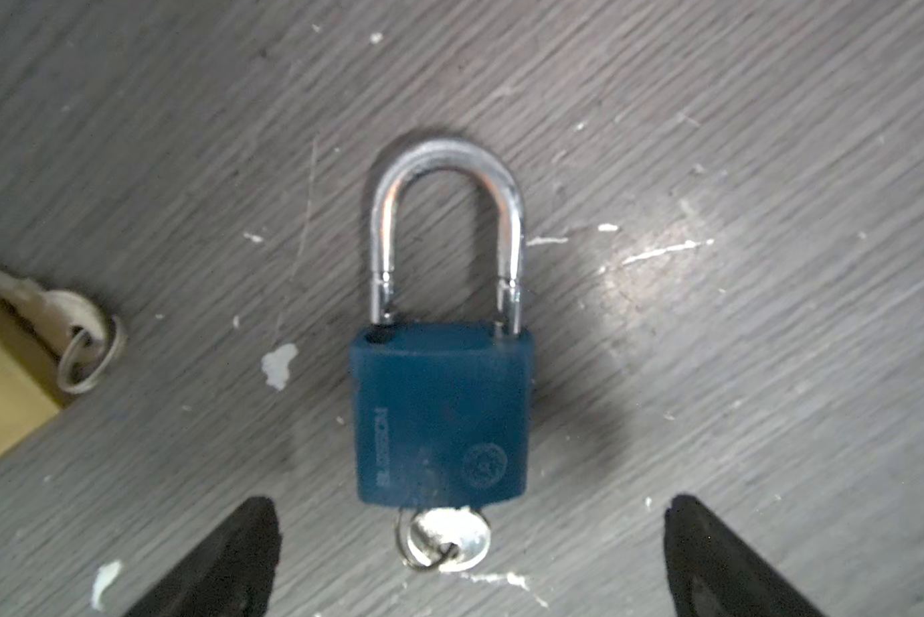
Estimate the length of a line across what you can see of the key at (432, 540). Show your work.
Physical size ≈ 2.4 cm
Endpoints: (396, 541), (490, 539)
Apparent size = √((490 − 396)² + (541 − 539)²) = 94 px
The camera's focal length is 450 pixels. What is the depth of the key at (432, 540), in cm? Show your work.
Distance = focal length × physical size ÷ apparent size = 450 × 2.4 ÷ 94 = 11.5 cm
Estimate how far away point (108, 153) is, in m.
0.088
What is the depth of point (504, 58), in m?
0.087
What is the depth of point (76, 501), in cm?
10.8
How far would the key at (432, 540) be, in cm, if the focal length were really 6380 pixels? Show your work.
Distance = focal length × physical size ÷ apparent size = 6380 × 2.4 ÷ 94 = 162.9 cm
